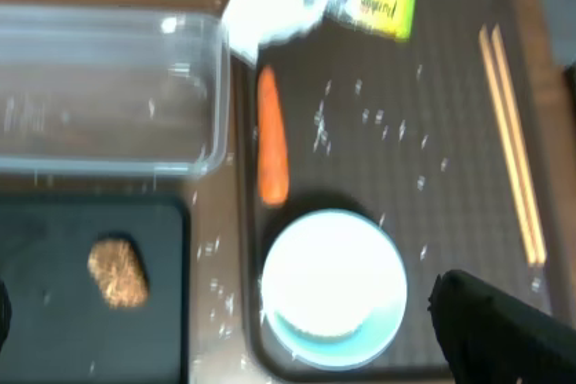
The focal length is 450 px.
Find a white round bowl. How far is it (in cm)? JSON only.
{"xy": [334, 273], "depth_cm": 40.5}
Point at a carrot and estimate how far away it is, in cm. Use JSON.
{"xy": [272, 141], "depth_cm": 42.1}
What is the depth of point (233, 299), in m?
0.409
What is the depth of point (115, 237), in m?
0.418
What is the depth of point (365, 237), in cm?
38.3
